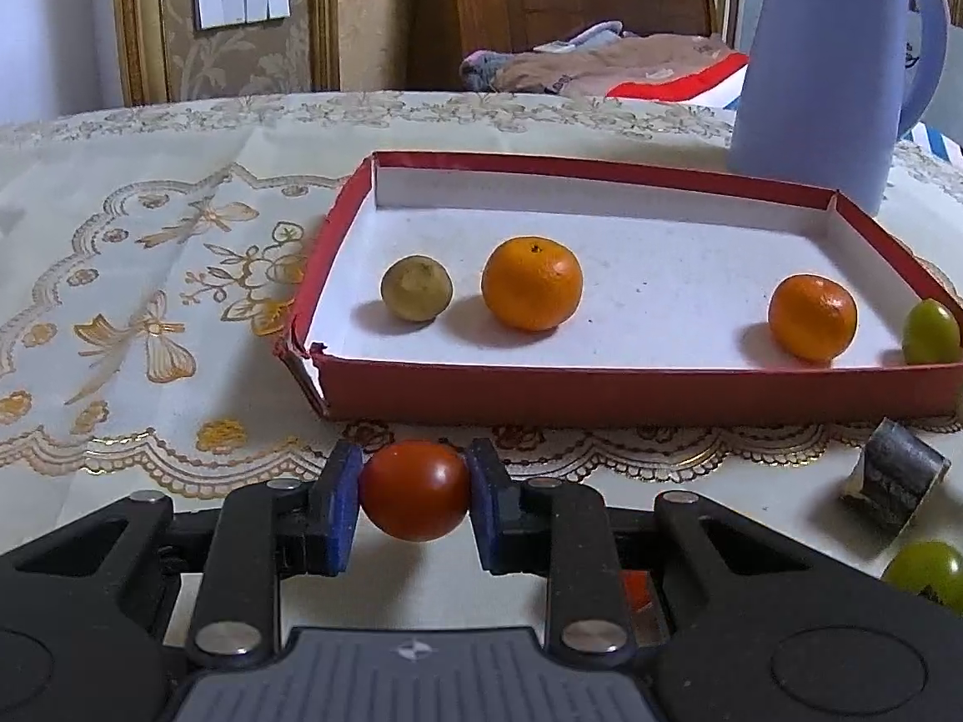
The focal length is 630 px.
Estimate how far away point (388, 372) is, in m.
0.20
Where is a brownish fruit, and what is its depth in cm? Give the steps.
Location: (417, 288)
Edge pixels: (390, 313), (442, 266)
Apparent span = sqrt((442 - 390)^2 + (313 - 266)^2) = 70 px
True span ≈ 2.9 cm
Distance from the camera = focal length * true span / apparent span = 630 * 2.9 / 70 = 26.1 cm
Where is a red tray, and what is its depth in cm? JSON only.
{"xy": [628, 397], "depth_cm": 20.0}
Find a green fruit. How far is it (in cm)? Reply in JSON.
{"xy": [930, 332], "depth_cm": 22.4}
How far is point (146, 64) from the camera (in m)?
0.79
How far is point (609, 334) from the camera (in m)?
0.26
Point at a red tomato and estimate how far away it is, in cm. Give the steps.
Location: (415, 490)
Edge pixels: (413, 438), (417, 542)
Apparent span = sqrt((417 - 413)^2 + (542 - 438)^2) = 104 px
True span ≈ 2.3 cm
Distance from the camera = focal length * true span / apparent span = 630 * 2.3 / 104 = 13.9 cm
